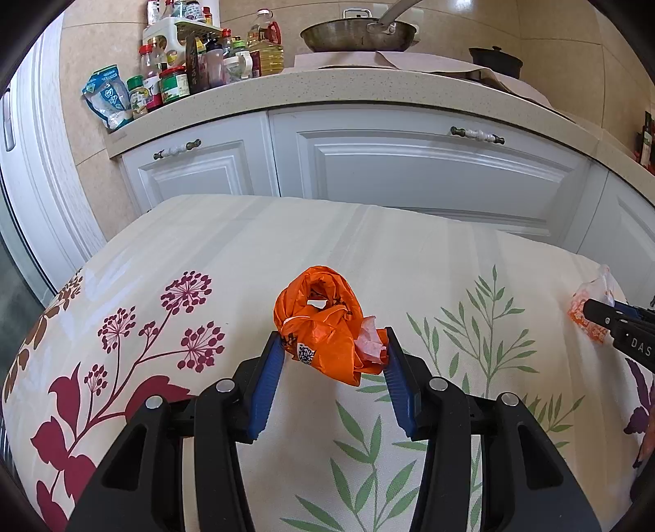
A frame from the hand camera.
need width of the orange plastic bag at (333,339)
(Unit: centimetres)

5.0cm

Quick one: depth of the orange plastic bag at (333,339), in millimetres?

98mm

